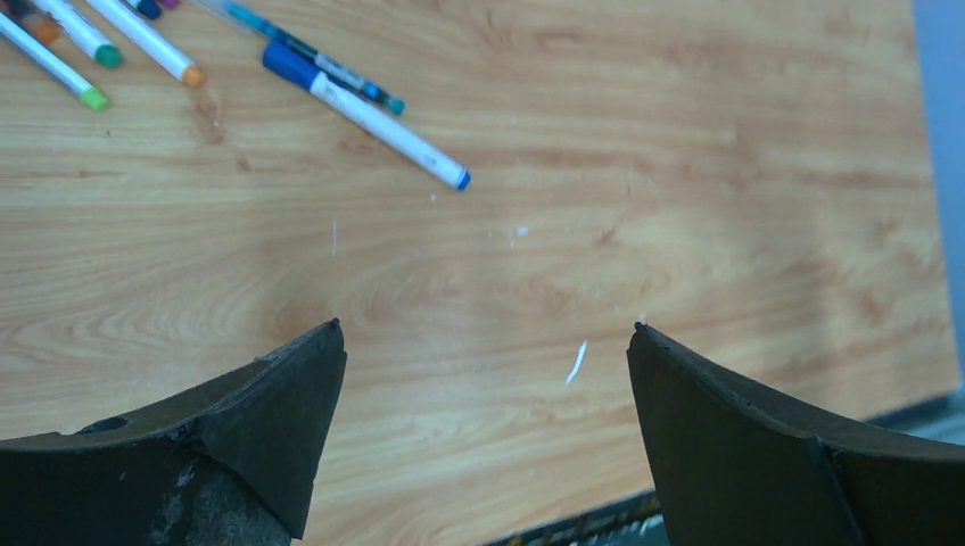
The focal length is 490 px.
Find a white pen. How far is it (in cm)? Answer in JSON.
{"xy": [282, 61], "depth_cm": 28.8}
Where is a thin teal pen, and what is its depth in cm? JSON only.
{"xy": [343, 76], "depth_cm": 30.5}
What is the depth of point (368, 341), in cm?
30.9
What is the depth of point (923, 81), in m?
0.632
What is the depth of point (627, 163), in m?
0.404
